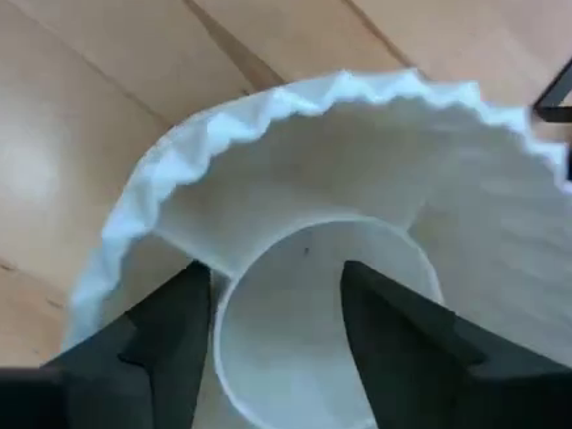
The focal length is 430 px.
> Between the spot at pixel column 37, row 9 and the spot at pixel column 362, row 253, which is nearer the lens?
The spot at pixel column 362, row 253
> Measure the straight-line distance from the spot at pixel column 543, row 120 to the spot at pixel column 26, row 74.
25.3 centimetres
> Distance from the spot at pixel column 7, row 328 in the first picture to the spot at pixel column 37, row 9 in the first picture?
13.7 centimetres
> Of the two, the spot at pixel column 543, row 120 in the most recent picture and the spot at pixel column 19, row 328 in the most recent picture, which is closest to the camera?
The spot at pixel column 19, row 328 in the most recent picture
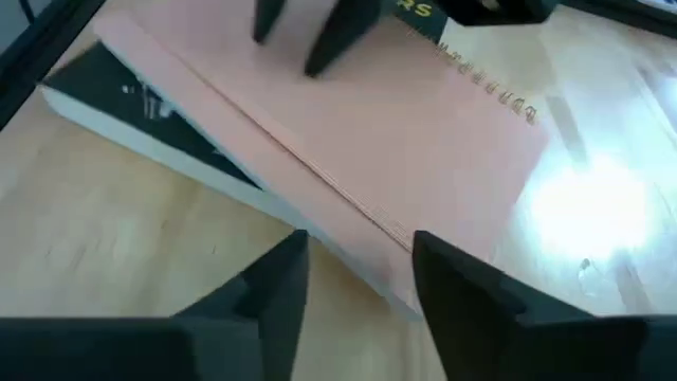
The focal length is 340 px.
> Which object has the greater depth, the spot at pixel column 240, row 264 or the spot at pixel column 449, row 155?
The spot at pixel column 449, row 155
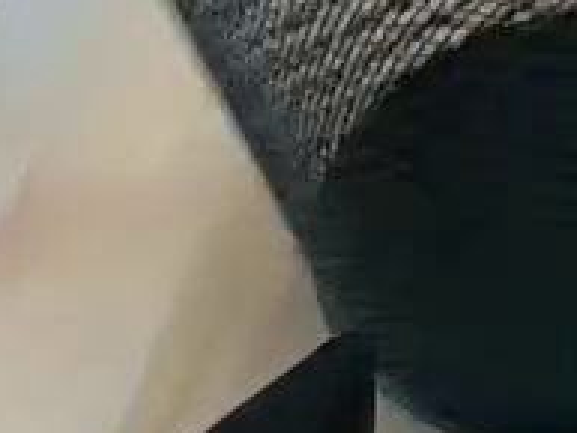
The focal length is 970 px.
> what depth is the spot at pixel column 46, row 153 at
19.7 centimetres
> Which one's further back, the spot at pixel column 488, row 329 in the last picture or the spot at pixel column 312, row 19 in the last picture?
The spot at pixel column 488, row 329 in the last picture
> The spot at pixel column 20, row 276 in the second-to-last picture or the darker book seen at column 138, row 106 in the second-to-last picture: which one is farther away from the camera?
The darker book seen at column 138, row 106 in the second-to-last picture
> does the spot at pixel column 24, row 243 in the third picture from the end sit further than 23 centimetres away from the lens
Nope
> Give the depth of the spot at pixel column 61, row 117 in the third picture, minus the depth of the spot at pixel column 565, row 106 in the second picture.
-3.2 centimetres
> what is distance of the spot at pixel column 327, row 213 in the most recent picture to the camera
10.4 centimetres
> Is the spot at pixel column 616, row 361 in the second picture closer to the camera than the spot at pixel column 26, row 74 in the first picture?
Yep
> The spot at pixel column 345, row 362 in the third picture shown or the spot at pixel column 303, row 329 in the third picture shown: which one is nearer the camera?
The spot at pixel column 345, row 362 in the third picture shown
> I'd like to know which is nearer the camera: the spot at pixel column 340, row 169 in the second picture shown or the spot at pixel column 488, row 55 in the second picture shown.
The spot at pixel column 340, row 169 in the second picture shown
